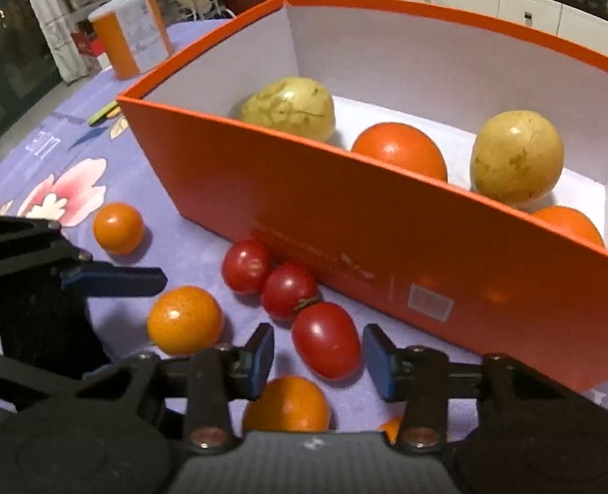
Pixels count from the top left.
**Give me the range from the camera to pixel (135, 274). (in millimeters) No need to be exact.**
172

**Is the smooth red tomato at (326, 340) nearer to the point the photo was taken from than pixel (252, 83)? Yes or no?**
Yes

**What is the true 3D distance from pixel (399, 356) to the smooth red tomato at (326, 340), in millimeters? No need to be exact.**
43

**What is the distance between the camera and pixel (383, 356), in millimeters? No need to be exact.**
107

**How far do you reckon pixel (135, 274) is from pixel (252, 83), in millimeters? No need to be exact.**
179

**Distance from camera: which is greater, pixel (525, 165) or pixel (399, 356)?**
pixel (525, 165)

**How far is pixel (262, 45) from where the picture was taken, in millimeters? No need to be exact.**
256

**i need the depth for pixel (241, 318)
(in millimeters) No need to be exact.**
202

